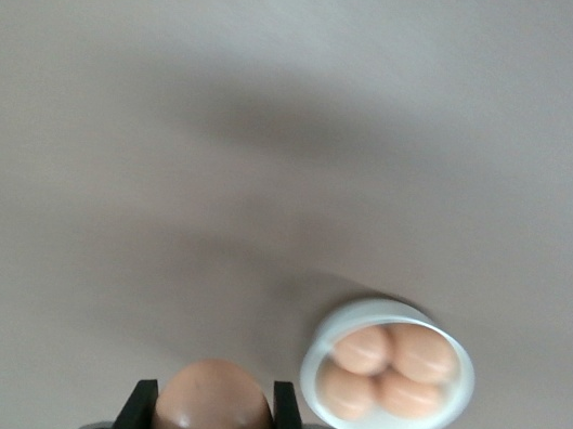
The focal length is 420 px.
To grasp the brown egg seen at [424, 358], the gripper must open about 4.2 centimeters.
The camera depth at the brown egg seen at [424, 358] is 29.5 centimeters.
